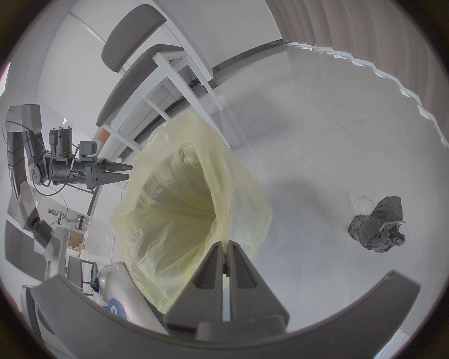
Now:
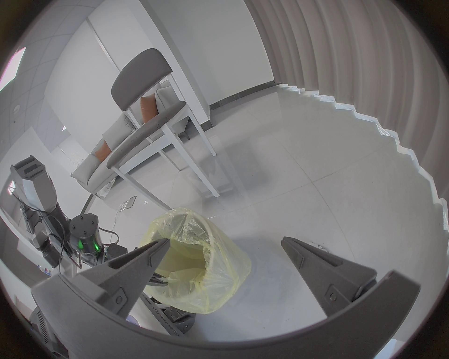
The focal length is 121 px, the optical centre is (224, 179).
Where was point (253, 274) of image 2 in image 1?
[280, 238]
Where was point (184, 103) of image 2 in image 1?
[182, 49]
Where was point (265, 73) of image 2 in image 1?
[271, 33]
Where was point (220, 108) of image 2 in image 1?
[221, 71]
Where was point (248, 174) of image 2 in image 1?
[264, 121]
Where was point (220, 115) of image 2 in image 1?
[223, 77]
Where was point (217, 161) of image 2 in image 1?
[225, 115]
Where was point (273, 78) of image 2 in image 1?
[280, 37]
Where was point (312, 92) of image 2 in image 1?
[325, 49]
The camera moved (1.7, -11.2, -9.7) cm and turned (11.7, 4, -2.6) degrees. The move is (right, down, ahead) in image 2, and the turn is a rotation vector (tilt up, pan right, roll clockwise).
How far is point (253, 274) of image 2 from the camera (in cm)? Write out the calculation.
Match in image 1: (280, 238)
Lens distortion: too large to triangulate
Depth by eye: about 34.3 cm
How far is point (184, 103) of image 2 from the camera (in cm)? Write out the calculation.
Match in image 1: (182, 49)
Lens distortion: too large to triangulate
Depth by eye: about 54.3 cm
